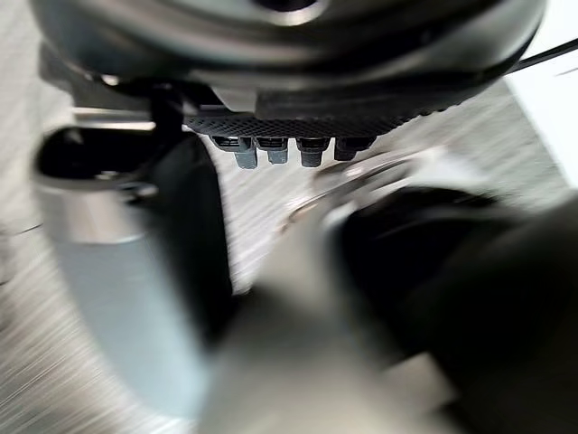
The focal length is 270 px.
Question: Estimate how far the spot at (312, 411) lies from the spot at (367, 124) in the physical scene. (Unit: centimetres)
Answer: 6.5 centimeters

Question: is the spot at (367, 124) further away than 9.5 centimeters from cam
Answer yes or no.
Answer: No

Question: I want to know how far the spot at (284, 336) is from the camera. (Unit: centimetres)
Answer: 6.4 centimeters

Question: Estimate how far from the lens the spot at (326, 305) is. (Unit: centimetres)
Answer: 8.4 centimeters

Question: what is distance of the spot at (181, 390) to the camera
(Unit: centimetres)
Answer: 6.3 centimeters

